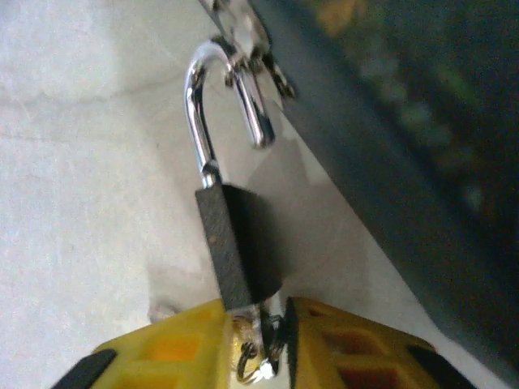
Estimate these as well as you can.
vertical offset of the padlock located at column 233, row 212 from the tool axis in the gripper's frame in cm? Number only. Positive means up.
3.6

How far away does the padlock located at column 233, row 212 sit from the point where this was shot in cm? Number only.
7.4

